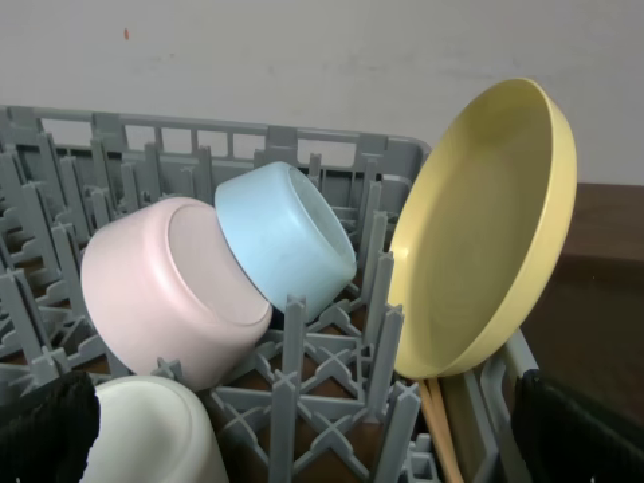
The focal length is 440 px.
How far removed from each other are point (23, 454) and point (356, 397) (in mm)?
227

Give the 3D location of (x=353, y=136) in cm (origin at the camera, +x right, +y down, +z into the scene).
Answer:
(3.1, -10.8, 45.0)

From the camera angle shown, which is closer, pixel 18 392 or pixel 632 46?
pixel 18 392

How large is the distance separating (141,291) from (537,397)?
0.19m

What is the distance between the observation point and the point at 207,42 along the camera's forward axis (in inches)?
20.41

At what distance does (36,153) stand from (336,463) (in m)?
0.44

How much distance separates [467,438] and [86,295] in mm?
218

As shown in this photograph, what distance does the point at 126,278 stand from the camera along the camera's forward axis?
0.22 metres

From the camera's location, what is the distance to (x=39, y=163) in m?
0.46

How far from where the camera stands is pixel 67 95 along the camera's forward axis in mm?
539

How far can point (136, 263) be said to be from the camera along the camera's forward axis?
0.22 m

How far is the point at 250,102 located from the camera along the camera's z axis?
559 mm

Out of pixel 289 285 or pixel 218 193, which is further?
pixel 218 193

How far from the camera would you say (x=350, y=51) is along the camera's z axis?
53.6cm

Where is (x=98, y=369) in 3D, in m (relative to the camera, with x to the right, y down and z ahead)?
(-0.152, 0.087, 0.287)

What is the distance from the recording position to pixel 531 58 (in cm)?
55.4

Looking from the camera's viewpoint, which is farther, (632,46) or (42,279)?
(632,46)
